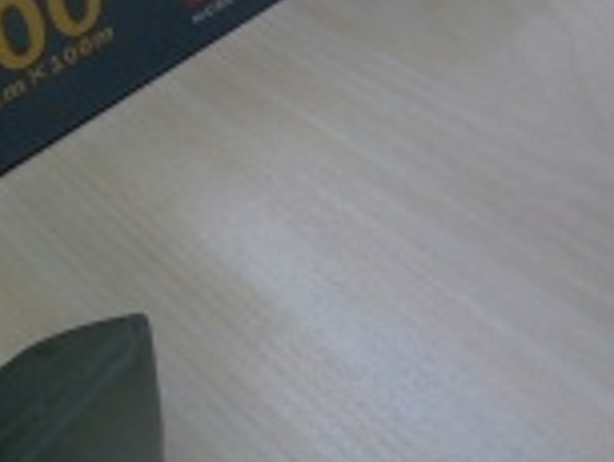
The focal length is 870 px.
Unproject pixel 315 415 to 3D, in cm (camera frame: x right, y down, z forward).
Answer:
(0.2, 3.2, 15.0)

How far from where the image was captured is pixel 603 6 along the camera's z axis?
0.193m

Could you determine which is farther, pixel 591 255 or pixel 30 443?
pixel 591 255

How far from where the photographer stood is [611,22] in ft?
0.623

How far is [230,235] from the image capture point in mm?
176

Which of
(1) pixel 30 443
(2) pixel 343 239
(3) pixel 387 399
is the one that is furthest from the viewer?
(2) pixel 343 239

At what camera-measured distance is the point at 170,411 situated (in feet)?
0.514

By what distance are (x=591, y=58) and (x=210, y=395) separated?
0.106 meters

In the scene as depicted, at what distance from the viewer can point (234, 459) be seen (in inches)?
5.87

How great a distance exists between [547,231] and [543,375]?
31 mm

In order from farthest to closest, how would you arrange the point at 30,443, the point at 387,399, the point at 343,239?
1. the point at 343,239
2. the point at 387,399
3. the point at 30,443

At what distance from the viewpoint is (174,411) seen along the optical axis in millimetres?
157

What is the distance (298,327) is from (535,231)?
48mm

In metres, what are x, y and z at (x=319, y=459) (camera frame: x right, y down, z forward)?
(0.002, 0.038, 0.146)

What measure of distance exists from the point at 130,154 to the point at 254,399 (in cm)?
6.4

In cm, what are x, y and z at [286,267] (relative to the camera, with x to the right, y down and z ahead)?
(-0.3, 0.7, 16.9)

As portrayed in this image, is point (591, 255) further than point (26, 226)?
No

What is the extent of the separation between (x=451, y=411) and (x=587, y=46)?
9.1 centimetres

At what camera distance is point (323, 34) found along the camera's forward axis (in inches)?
7.99

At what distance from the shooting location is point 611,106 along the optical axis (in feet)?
0.578

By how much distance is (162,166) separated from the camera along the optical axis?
0.620ft

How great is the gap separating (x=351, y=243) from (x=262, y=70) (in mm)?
51
